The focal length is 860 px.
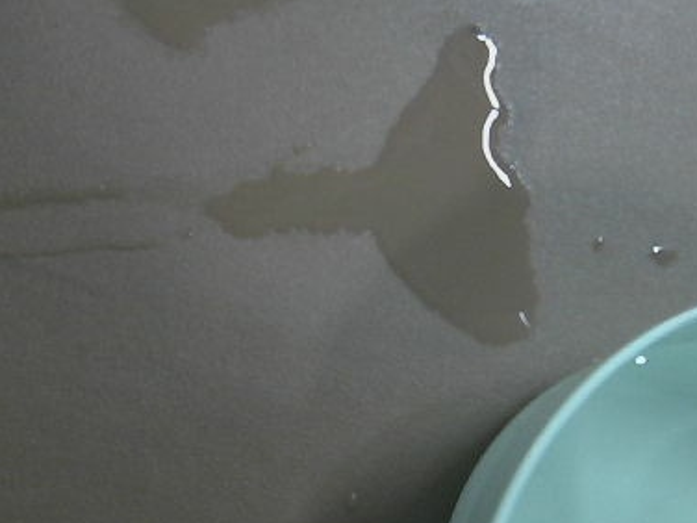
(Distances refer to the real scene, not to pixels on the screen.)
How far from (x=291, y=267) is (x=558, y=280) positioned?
5.6 cm

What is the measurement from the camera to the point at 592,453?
165 mm

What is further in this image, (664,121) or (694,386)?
(664,121)

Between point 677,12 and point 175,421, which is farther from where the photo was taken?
point 677,12

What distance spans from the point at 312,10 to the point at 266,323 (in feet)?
0.21

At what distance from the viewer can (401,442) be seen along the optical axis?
169mm

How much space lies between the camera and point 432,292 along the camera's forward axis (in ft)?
0.57

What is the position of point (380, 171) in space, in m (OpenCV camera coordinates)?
(0.007, -0.018, 0.174)

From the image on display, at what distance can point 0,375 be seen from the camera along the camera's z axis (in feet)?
0.51

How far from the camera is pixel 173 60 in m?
0.17

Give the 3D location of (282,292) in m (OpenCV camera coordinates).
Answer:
(-0.013, 0.006, 0.167)

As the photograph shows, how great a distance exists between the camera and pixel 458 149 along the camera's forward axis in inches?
6.99

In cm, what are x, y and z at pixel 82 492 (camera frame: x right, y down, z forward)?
(-4.7, 4.1, 15.5)

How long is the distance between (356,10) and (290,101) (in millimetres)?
24

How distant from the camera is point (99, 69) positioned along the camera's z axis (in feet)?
0.54

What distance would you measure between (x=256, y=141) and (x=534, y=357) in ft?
0.23

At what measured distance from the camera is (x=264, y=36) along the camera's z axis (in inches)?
6.74

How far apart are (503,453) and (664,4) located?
0.357 feet

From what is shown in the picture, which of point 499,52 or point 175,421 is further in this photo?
point 499,52

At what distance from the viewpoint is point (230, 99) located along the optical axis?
168 mm
